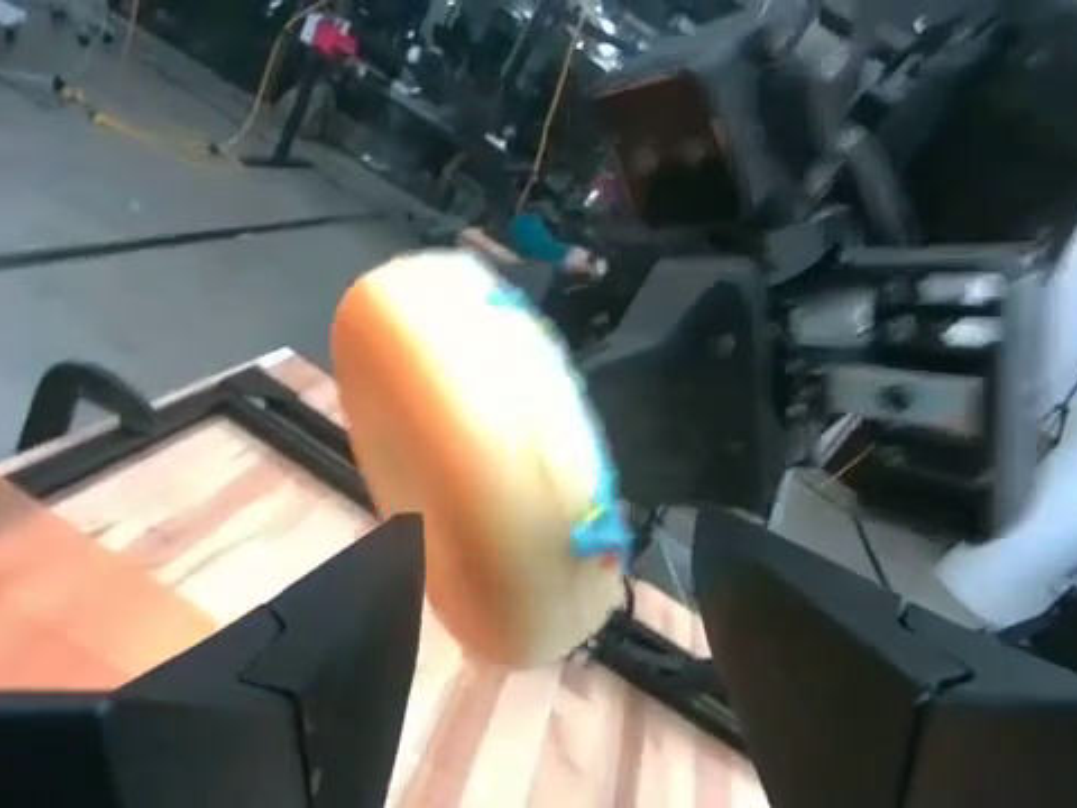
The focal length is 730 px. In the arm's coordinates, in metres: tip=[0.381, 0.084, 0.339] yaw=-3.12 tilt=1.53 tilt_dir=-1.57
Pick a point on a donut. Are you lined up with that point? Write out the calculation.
Donut: at (463, 470)
Where the gripper would land if it went straight down: below the image
Offset right in the image ≈ -0.014 m
Offset up in the image ≈ 0.023 m
Image right, in the arm's axes = (cos(yaw), sin(yaw)) = (cos(-3.12), sin(-3.12)) = (-1.000, -0.022)
Image up, in the arm's axes = (-sin(yaw), cos(yaw)) = (0.022, -1.000)
Move = offset right × image right + offset up × image up = -0.014 × (-1.000, -0.022) + 0.023 × (0.022, -1.000) = (0.015, -0.023) m
New position = tip + move = (0.381, 0.084) + (0.015, -0.023) = (0.396, 0.061) m
Length of the move = √(0.015² + (-0.023)²) = 0.027 m
Lined up (within 0.02 m)? 0.027 ≥ 0.02, so no
